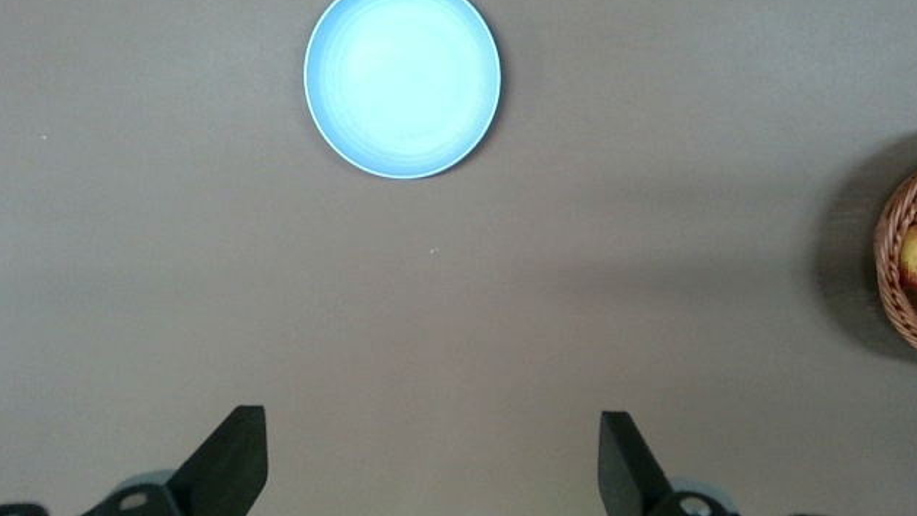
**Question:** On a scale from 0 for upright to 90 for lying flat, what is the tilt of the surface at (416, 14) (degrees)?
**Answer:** 84 deg

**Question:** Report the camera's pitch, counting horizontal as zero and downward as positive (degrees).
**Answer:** 75 deg

